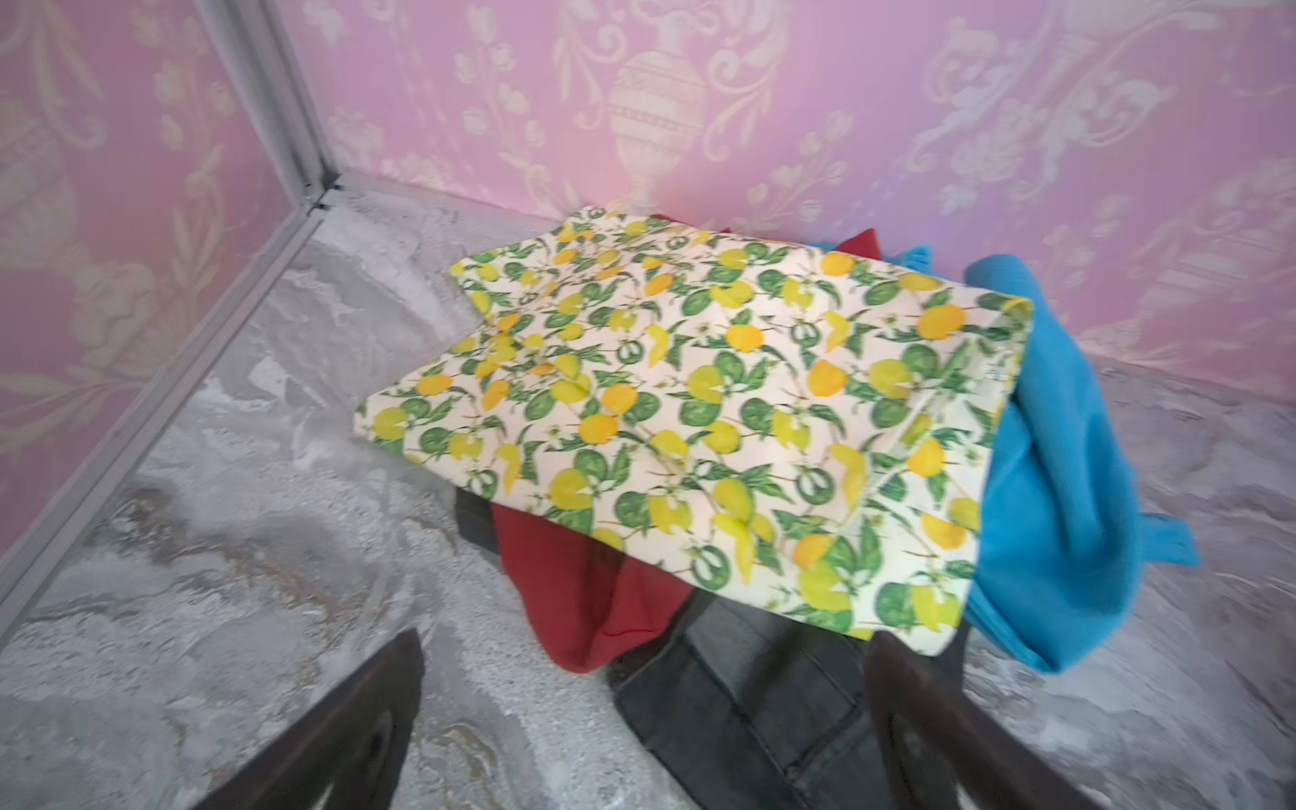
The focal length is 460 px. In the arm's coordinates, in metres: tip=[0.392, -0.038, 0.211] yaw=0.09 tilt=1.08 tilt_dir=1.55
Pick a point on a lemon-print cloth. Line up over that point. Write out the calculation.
Lemon-print cloth: at (736, 403)
Spot straight below the gripper: (567, 706)
Gap right in the picture: about 0.075 m
Gap up in the picture: about 0.130 m
Picture right, in the arm's axes = (cos(yaw), sin(yaw)) = (cos(0.09), sin(0.09)) = (0.996, 0.090)
Picture up, in the arm's axes = (-sin(yaw), cos(yaw)) = (-0.090, 0.996)
Move = gap right * picture right + gap up * picture up = 0.075 * (0.996, 0.090) + 0.130 * (-0.090, 0.996) = (0.063, 0.136) m
Target = tip + move = (0.392, -0.038) + (0.063, 0.136) = (0.455, 0.098) m
Length of the move = sqrt(0.063^2 + 0.136^2) = 0.150 m
Lined up already (within 0.02 m)? 0.150 >= 0.02, so no
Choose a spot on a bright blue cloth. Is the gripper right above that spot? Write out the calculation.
Bright blue cloth: at (1068, 541)
Spot straight below the gripper: (567, 706)
Gap right in the picture: about 0.247 m
Gap up in the picture: about 0.063 m
Picture right, in the arm's axes = (cos(yaw), sin(yaw)) = (cos(0.09), sin(0.09)) = (0.996, 0.090)
Picture up, in the arm's axes = (-sin(yaw), cos(yaw)) = (-0.090, 0.996)
Move = gap right * picture right + gap up * picture up = 0.247 * (0.996, 0.090) + 0.063 * (-0.090, 0.996) = (0.240, 0.085) m
Target = tip + move = (0.392, -0.038) + (0.240, 0.085) = (0.632, 0.047) m
Length of the move = sqrt(0.240^2 + 0.085^2) = 0.255 m
Lined up (within 0.02 m)? 0.255 >= 0.02, so no
